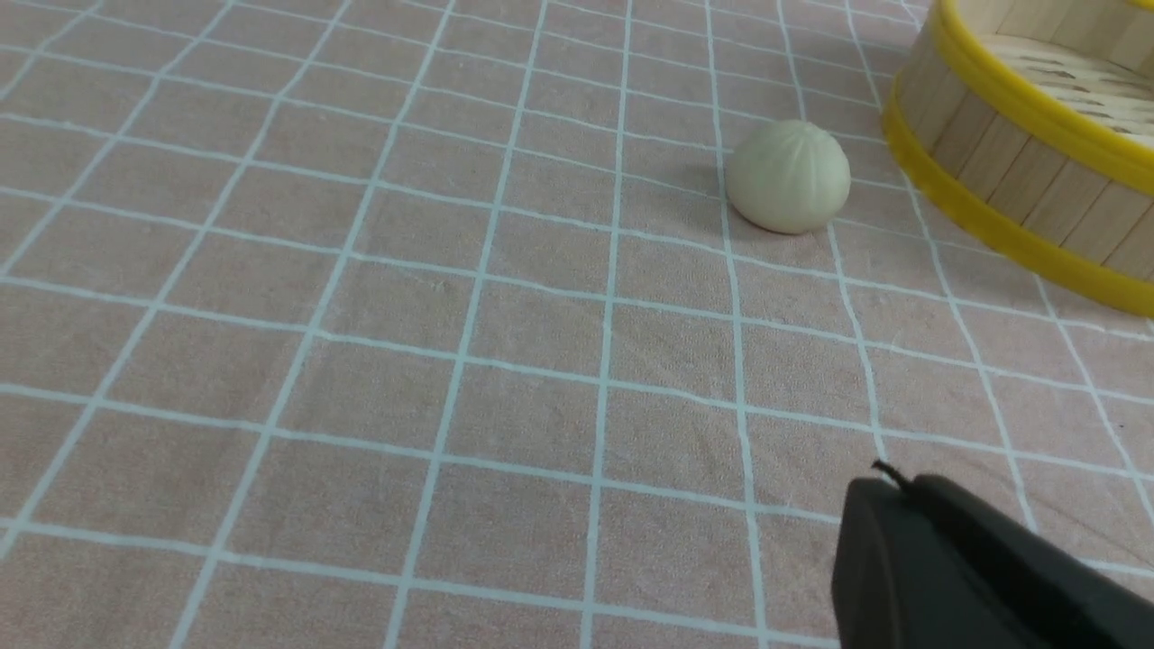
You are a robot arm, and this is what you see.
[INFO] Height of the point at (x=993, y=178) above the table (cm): 2.6
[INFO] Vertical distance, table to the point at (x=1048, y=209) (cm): 2.7
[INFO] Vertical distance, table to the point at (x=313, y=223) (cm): 0.0
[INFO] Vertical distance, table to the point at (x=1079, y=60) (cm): 2.6
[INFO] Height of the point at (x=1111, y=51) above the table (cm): 3.3
